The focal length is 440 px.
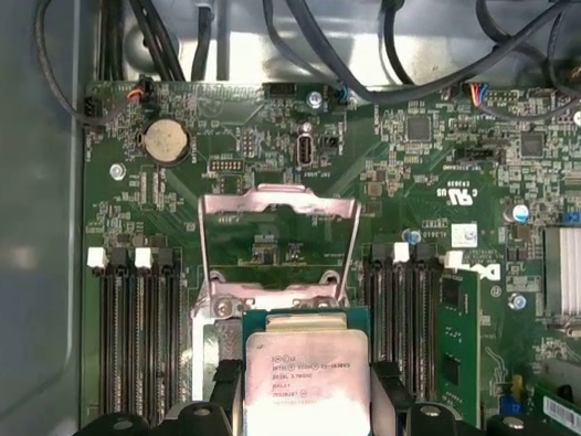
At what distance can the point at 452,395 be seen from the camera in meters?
0.197

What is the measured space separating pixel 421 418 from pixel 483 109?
0.481 feet

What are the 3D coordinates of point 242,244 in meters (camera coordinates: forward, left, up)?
(0.211, 0.023, -0.013)

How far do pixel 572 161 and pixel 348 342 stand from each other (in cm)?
15.6

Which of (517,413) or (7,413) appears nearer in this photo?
(7,413)

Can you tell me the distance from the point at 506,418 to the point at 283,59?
0.186 meters

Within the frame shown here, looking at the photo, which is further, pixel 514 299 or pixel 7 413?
pixel 514 299

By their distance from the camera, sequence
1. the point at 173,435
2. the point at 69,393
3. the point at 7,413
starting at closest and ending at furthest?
the point at 173,435 → the point at 7,413 → the point at 69,393

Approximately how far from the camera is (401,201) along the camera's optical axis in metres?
0.216

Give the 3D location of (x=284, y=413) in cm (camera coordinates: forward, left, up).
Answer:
(15.2, 0.2, -6.8)

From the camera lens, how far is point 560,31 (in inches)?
9.07

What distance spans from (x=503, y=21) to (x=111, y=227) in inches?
9.09

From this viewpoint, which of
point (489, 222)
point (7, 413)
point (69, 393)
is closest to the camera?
point (7, 413)

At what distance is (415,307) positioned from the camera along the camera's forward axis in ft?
0.692

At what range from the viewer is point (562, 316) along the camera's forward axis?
0.721 feet

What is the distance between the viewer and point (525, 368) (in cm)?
21.8

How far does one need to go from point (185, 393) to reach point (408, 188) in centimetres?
14.5

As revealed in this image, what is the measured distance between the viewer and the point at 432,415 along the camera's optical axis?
112 millimetres

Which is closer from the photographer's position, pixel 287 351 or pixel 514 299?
pixel 287 351

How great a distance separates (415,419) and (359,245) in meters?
0.111

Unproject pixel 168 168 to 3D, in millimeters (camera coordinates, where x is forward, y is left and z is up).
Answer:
(209, 59, 24)

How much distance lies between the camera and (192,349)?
206 mm

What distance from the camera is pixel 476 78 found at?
0.752 ft
